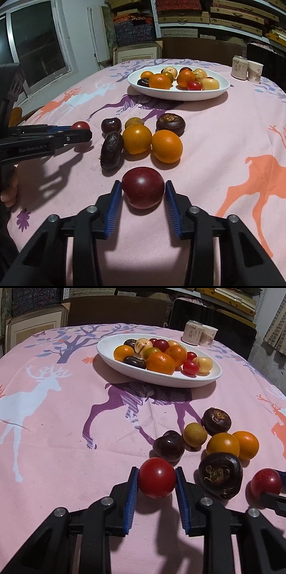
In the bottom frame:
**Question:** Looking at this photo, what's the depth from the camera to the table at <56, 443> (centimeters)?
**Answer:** 14.1 centimeters

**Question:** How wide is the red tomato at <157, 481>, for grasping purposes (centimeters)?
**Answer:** 2.7 centimeters

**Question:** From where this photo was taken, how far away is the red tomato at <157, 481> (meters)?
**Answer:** 0.103 meters

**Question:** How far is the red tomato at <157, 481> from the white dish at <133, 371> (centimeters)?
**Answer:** 15.8 centimeters

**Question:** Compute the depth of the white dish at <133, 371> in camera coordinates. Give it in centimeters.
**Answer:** 20.4 centimeters

